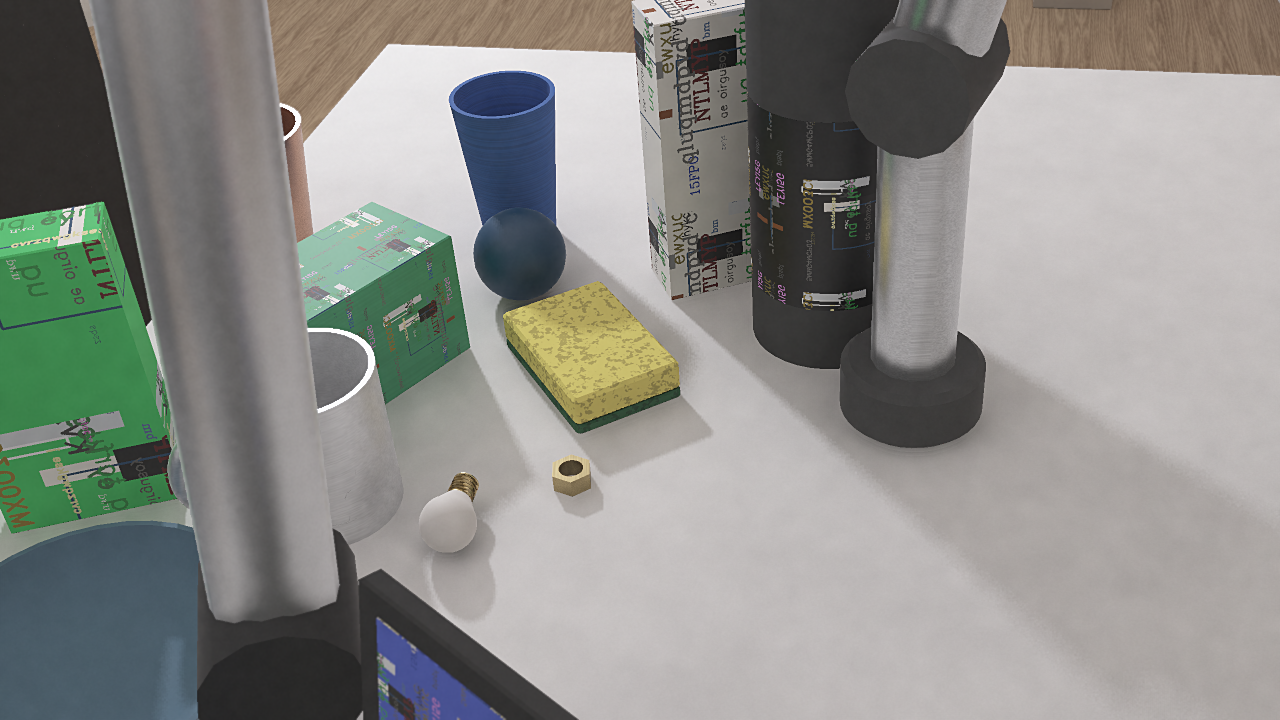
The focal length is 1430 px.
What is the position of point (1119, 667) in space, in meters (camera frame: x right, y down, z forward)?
(0.209, 0.134, 0.626)

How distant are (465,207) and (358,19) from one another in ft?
9.417

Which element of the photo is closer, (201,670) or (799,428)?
(201,670)

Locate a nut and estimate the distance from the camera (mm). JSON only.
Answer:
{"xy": [568, 481], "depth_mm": 734}

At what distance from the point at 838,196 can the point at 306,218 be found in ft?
1.160

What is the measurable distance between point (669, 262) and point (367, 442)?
0.241 metres

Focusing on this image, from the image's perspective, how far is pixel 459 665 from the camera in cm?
38.1

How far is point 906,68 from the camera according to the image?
63.0 cm

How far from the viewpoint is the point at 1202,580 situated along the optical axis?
2.176ft

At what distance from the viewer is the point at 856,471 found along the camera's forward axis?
0.740 metres

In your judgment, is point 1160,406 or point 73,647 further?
point 1160,406

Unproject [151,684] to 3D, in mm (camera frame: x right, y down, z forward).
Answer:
(-222, 147, 651)

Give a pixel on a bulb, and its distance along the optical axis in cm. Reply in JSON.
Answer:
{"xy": [451, 516], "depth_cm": 69.6}

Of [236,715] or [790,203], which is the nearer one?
[236,715]

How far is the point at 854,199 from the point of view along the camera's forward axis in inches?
29.37

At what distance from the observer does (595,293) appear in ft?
2.775

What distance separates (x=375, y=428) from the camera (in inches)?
27.73

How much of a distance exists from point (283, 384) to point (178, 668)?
11.81 inches

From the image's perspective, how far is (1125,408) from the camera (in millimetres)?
766
